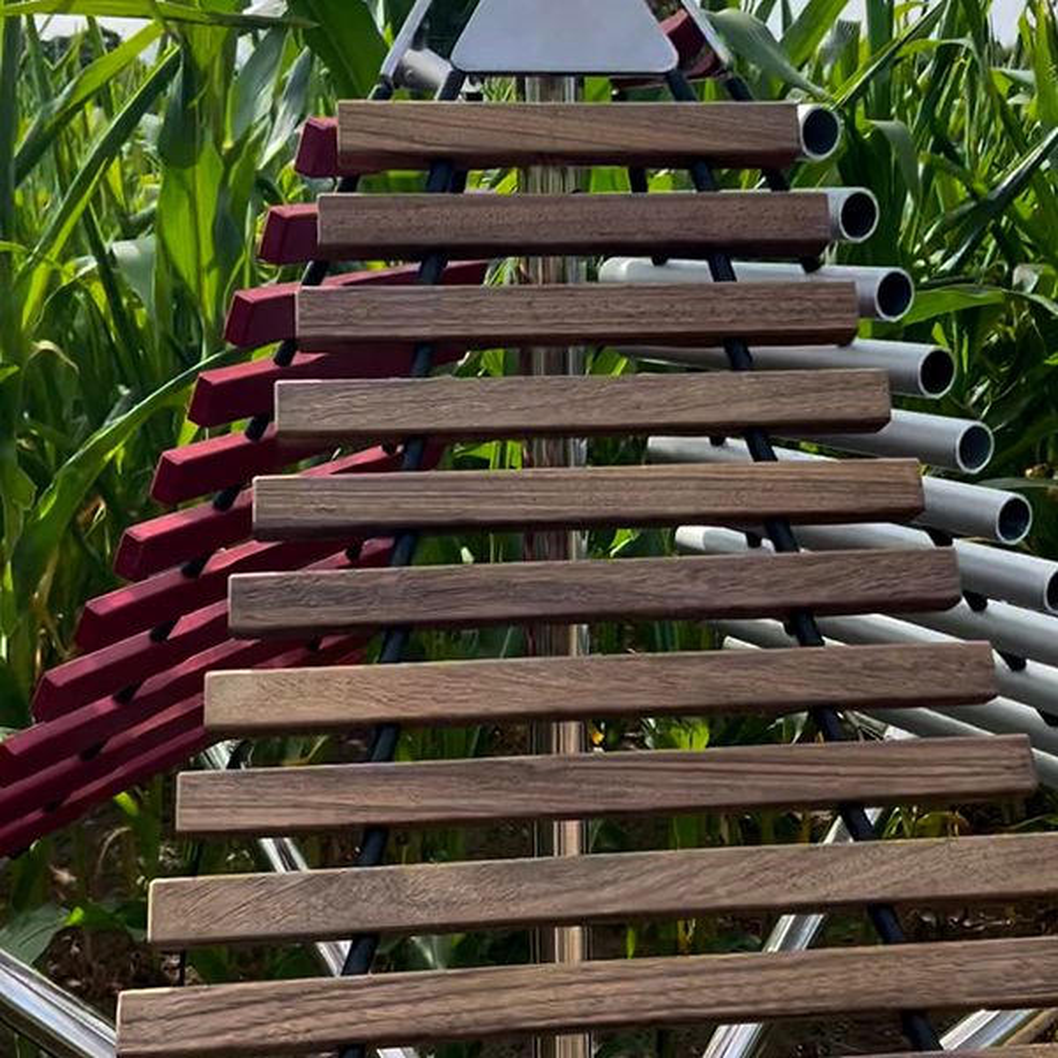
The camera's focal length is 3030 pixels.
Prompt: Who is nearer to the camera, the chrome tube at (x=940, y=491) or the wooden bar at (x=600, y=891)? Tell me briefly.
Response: The wooden bar.

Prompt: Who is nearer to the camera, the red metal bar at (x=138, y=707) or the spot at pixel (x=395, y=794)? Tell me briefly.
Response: The spot at pixel (x=395, y=794).

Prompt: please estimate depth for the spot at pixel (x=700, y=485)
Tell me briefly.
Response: Around 2.24 m.

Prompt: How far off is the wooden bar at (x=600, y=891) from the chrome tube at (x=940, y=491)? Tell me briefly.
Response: Best guess: 0.53 m.

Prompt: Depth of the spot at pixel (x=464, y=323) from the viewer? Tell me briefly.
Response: 2.28 m.

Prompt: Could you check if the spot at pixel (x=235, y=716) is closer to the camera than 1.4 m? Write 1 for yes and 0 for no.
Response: 0

